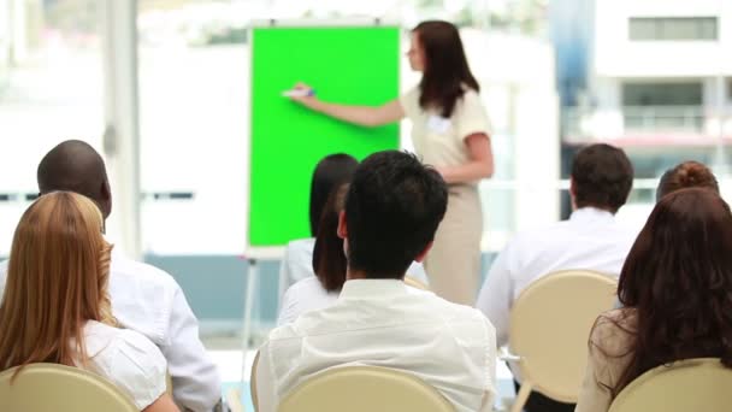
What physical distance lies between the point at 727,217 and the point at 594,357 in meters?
0.36

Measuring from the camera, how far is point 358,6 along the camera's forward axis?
10.1 metres

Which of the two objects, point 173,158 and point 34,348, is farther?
point 173,158

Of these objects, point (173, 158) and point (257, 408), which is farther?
point (173, 158)

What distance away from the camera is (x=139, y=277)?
4154 millimetres

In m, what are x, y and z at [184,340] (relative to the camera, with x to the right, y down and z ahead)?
(-0.41, 0.31, 4.23)

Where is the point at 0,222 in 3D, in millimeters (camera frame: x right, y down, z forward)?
(-1976, 88, 10019)

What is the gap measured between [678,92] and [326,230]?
19.0 feet

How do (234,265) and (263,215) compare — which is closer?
(263,215)

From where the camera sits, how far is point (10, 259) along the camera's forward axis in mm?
3459

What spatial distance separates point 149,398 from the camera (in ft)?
11.4

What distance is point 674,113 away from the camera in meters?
9.87

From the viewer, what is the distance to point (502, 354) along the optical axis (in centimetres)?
531

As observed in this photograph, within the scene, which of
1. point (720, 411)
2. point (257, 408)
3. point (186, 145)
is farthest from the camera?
point (186, 145)

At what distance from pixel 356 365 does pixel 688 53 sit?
7.16 meters

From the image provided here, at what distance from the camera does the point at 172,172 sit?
10117mm

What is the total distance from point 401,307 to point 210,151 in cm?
693

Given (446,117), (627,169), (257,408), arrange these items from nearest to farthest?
(257,408) → (627,169) → (446,117)

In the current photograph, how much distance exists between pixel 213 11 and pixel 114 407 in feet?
23.0

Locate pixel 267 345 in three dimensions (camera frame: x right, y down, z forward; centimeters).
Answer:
(-17, 25, 327)

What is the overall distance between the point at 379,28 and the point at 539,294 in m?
3.35

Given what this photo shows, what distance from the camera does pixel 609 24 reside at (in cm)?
1009

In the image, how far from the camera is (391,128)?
326 inches
